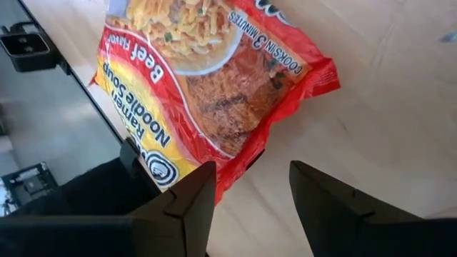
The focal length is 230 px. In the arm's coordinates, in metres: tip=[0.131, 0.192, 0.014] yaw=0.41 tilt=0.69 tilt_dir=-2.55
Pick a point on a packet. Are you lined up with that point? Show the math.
Packet: pixel (207, 86)
Going straight down, the gripper lands at: (271, 152)
Error right in the picture ≈ -0.035 m
Error up in the picture ≈ 0.032 m
Picture right, in the arm's axes = (cos(yaw), sin(yaw)) = (cos(0.41), sin(0.41)) = (0.917, 0.399)
Picture up, in the arm's axes = (-sin(yaw), cos(yaw)) = (-0.399, 0.917)
Move = error right × picture right + error up × picture up = -0.035 × (0.917, 0.399) + 0.032 × (-0.399, 0.917) = (-0.045, 0.015) m
Goal = tip + move = (0.131, 0.192) + (-0.045, 0.015) = (0.086, 0.207) m
Distance to move = √((-0.045)² + 0.015²) = 0.047 m
Lined up (within 0.02 m)? 0.047 ≥ 0.02, so no
